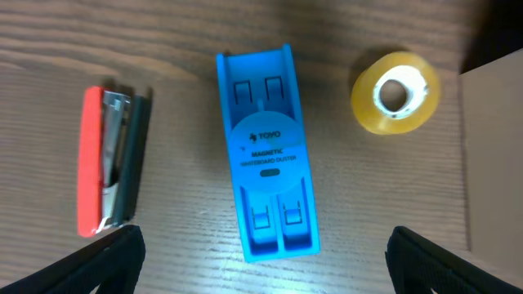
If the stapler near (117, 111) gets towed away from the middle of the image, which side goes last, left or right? right
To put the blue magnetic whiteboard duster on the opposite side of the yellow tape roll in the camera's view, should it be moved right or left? right
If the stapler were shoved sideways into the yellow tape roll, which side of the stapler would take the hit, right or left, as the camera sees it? right
